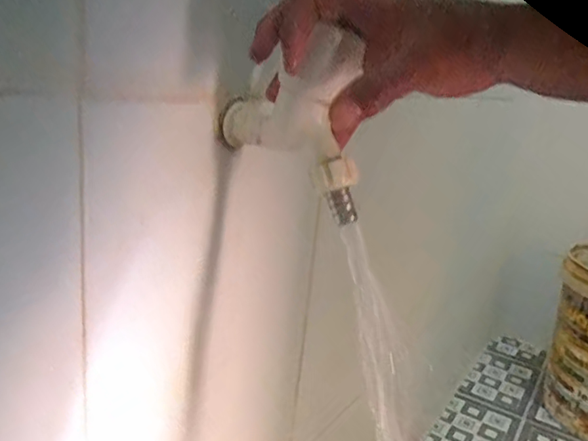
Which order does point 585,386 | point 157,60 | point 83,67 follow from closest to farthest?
point 83,67, point 157,60, point 585,386

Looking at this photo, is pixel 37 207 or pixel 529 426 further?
pixel 529 426

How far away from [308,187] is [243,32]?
156 millimetres

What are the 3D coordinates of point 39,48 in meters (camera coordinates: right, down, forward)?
(-0.103, -0.070, 0.212)

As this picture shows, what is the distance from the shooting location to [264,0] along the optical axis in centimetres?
37.0

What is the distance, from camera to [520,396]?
1235 millimetres

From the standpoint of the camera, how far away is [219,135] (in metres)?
0.355

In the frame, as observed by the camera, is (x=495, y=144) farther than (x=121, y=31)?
Yes

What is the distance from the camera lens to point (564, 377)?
111.6cm

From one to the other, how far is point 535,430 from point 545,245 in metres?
0.473

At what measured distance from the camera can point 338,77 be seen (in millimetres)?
299

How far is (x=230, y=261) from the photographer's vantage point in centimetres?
40.2

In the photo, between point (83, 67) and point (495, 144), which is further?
point (495, 144)

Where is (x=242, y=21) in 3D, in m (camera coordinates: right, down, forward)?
(-0.035, -0.134, 0.353)

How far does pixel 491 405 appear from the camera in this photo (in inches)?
46.90

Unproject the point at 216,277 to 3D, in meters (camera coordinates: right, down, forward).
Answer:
(-0.057, 0.042, 0.391)

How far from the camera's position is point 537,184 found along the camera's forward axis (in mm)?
1300

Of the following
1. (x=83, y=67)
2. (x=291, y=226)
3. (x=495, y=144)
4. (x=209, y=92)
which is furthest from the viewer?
(x=495, y=144)

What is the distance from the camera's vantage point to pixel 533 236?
1.338 meters

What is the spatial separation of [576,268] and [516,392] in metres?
0.357

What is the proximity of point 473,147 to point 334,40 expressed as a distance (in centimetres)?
97.1

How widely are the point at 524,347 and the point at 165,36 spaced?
1.435 metres
